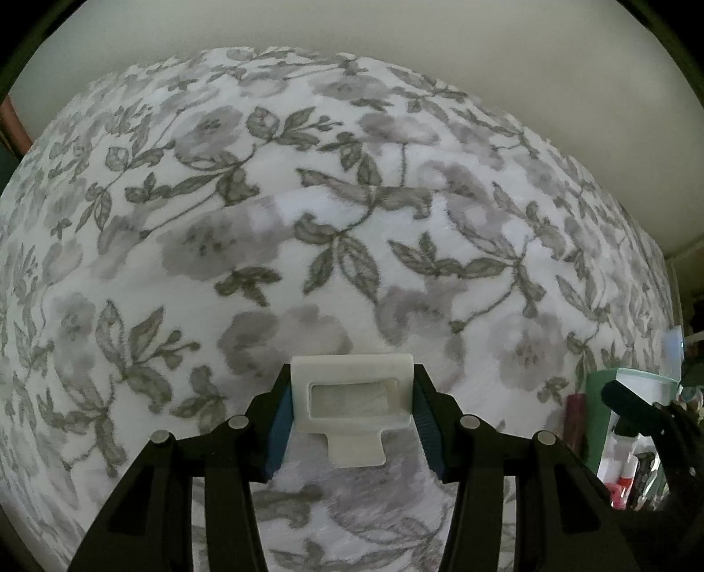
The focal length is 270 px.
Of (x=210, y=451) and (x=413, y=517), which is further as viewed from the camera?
(x=413, y=517)

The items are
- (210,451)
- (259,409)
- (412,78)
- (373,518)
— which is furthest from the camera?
(412,78)

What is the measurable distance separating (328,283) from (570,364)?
0.622 ft

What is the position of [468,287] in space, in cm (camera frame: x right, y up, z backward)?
(7.2, 0.9, -15.5)

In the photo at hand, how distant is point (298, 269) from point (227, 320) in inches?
1.85

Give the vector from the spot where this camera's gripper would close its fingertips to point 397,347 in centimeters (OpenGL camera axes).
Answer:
(2.5, 1.1, -1.0)

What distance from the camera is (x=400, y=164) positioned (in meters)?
0.17

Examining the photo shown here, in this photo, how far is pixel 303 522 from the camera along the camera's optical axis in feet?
0.35

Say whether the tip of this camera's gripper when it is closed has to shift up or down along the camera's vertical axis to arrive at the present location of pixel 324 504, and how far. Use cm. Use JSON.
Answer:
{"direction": "down", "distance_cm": 7.1}

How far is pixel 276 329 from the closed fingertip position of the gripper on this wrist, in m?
0.04

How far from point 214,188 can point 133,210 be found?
6.8cm

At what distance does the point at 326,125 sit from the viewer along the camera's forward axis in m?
0.18

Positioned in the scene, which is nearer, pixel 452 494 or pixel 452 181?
pixel 452 494

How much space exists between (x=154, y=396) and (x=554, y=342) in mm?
261

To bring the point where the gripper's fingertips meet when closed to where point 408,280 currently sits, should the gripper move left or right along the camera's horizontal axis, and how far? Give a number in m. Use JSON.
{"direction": "right", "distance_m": 0.033}

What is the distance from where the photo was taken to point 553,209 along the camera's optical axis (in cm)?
19.3

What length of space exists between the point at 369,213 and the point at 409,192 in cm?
3.2

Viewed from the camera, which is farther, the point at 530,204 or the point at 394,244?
the point at 530,204

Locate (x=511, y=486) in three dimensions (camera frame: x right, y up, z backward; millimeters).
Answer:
(107, -123, -126)

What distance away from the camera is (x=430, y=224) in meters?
0.16

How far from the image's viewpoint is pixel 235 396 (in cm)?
12.2

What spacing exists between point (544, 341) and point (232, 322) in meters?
0.20

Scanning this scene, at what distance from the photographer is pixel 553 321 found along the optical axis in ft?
0.52

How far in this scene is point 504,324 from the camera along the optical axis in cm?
15.3

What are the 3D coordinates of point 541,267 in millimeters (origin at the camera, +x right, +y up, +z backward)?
(146, 27, -168)

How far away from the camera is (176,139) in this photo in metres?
0.16

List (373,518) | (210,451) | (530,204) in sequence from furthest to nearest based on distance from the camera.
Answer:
(530,204)
(373,518)
(210,451)
